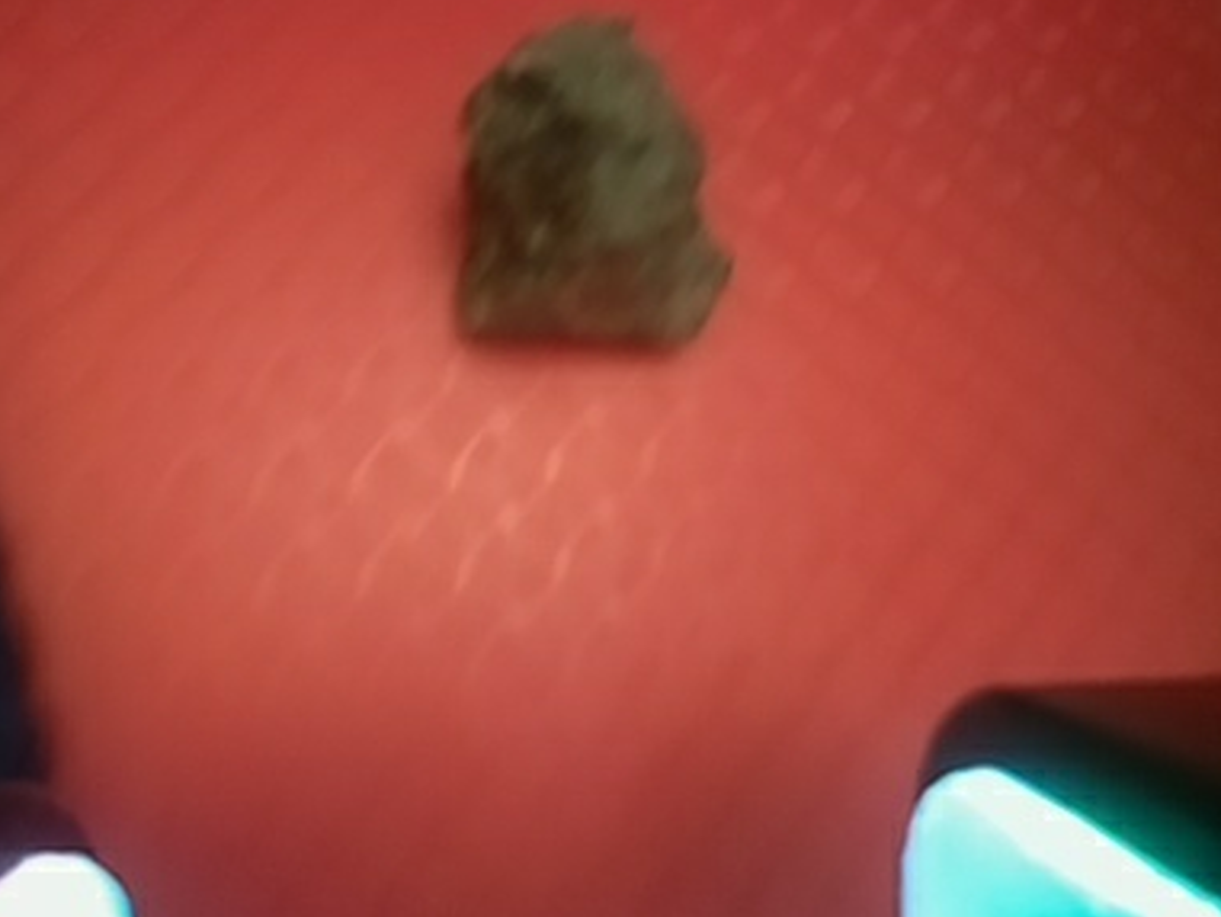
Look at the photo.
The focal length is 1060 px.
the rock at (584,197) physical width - 2.6 centimeters
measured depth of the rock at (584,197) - 10.6 centimeters
